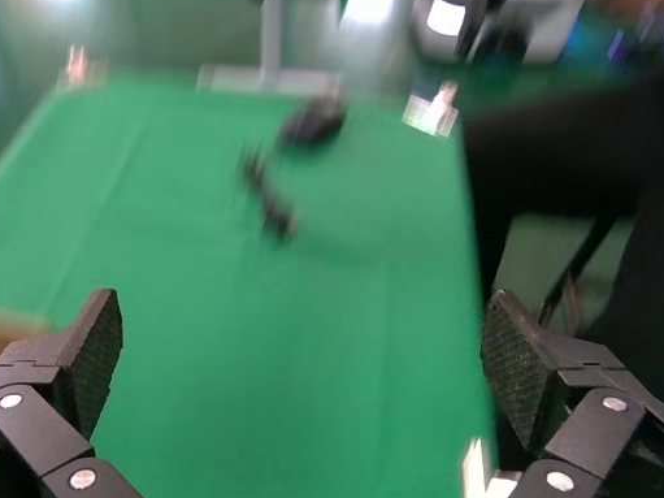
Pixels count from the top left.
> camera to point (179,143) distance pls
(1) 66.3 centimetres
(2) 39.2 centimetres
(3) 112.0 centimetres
1
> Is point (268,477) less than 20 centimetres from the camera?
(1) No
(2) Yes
1
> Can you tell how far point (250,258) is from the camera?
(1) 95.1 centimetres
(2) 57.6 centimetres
2
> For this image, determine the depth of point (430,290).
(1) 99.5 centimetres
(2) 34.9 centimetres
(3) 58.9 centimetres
3
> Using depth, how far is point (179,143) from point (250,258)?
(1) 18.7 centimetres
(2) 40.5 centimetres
1
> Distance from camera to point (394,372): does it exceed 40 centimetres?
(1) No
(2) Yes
2
